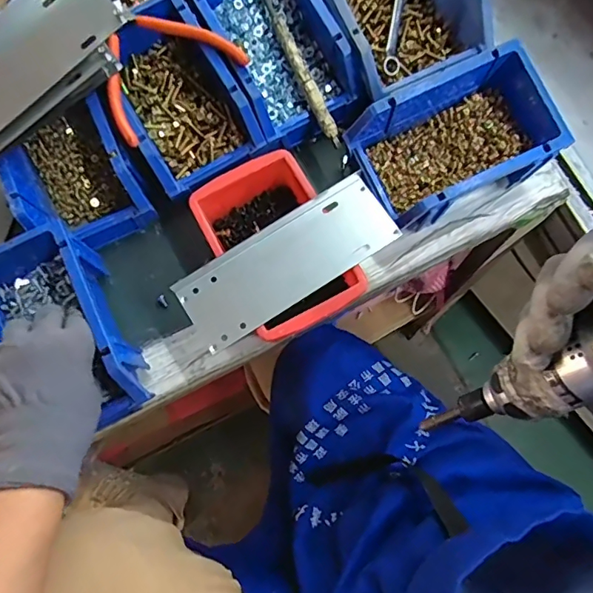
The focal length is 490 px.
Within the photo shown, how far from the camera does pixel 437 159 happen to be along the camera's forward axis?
45.2cm

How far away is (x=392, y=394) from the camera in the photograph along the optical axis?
56.2 centimetres

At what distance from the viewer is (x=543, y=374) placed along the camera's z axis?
256 millimetres

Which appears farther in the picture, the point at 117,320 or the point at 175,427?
the point at 175,427

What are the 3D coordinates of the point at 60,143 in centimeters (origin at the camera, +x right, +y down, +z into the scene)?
(-21.8, -14.1, 47.0)

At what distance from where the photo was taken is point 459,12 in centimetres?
46.1

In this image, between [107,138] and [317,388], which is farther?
[317,388]

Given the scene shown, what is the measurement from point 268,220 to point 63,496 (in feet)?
0.89

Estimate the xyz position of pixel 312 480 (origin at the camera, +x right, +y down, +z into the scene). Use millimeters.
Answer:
(19, 221, 579)

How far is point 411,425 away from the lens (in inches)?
21.32

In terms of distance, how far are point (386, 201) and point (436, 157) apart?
7.1 centimetres

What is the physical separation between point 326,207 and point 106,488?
574 mm

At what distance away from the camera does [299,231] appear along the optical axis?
16.28 inches

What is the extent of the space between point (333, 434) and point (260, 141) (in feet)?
1.09

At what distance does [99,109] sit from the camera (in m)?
0.43

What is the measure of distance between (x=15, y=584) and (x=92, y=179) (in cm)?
33.7

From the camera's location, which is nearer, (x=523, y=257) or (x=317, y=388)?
(x=317, y=388)

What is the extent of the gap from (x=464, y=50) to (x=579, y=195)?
0.18 metres

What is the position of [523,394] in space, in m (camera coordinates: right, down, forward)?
(0.126, 0.055, 0.267)

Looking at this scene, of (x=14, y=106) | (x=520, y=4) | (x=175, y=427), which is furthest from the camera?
(x=175, y=427)

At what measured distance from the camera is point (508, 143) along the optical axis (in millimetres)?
439

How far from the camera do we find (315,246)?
413 millimetres

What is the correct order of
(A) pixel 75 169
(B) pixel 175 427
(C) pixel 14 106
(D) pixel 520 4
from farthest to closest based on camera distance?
(B) pixel 175 427 > (D) pixel 520 4 > (A) pixel 75 169 > (C) pixel 14 106
